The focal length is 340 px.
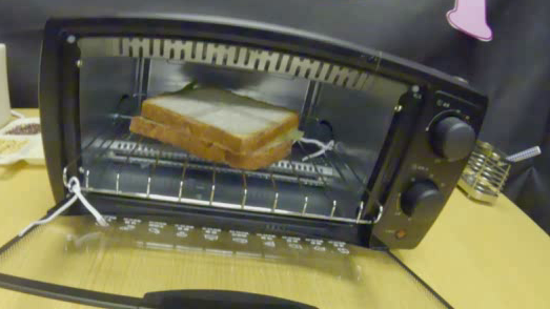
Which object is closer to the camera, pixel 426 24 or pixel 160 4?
pixel 160 4

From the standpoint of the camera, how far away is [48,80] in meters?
0.20

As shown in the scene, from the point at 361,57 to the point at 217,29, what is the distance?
0.10 meters

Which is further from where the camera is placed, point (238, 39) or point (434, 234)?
point (434, 234)

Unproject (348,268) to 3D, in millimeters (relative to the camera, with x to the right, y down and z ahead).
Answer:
(67, 110, 274)

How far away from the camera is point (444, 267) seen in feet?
1.02

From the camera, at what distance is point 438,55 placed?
741 mm

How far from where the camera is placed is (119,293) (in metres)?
0.19

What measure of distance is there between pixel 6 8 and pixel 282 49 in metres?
0.71

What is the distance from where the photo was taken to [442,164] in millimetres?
261

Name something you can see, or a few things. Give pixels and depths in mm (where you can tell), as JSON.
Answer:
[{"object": "glass oven door", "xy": [215, 269]}, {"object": "black toaster oven", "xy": [435, 101], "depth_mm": 236}, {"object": "wire rack", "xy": [194, 180]}]

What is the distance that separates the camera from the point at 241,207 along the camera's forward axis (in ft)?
0.91

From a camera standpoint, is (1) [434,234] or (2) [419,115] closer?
(2) [419,115]

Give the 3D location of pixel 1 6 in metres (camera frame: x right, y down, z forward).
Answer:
(-0.559, -0.434, 0.489)

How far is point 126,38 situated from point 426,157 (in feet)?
0.79

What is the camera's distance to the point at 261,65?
0.744ft

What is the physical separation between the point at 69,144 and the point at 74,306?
13.7cm

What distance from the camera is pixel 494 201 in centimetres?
53.7
